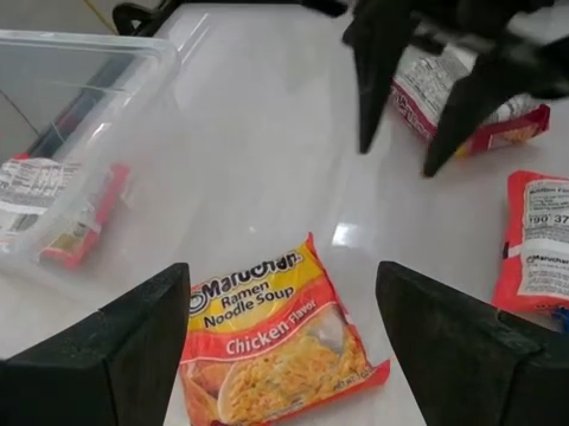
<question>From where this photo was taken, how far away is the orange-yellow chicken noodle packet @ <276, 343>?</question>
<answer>Relative to the camera, the orange-yellow chicken noodle packet @ <276, 343> sits at a depth of 25.3 centimeters.</answer>
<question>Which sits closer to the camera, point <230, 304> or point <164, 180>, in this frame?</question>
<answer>Looking at point <230, 304> and point <164, 180>, what sits nearer the lens is point <230, 304>.</answer>
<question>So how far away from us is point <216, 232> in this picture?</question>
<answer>By my estimate, point <216, 232> is 35.1 centimeters from the camera.</answer>
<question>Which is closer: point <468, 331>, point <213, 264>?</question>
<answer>Between point <468, 331> and point <213, 264>, the lens is nearest to point <468, 331>.</answer>
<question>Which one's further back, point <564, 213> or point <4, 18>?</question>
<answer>In this photo, of point <564, 213> and point <4, 18>, the more distant one is point <4, 18>.</answer>
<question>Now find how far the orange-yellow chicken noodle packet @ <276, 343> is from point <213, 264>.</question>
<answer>The direct distance between point <213, 264> and the orange-yellow chicken noodle packet @ <276, 343> works out to 10.6 centimeters.</answer>
